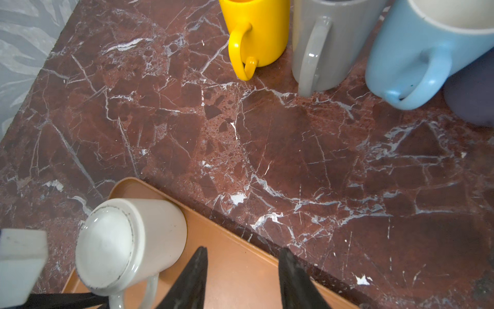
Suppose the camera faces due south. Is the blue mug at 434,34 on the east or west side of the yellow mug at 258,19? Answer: West.
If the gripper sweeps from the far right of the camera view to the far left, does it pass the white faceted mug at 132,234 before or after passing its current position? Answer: After.
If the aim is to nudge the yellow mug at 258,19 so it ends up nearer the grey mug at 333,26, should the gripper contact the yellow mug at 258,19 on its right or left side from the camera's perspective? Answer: Left.
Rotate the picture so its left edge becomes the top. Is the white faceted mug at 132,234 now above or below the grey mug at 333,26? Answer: Above.
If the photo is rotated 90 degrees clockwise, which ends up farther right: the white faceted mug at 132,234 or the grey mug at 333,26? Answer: The grey mug.
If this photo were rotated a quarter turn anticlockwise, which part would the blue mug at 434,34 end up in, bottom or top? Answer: Top.
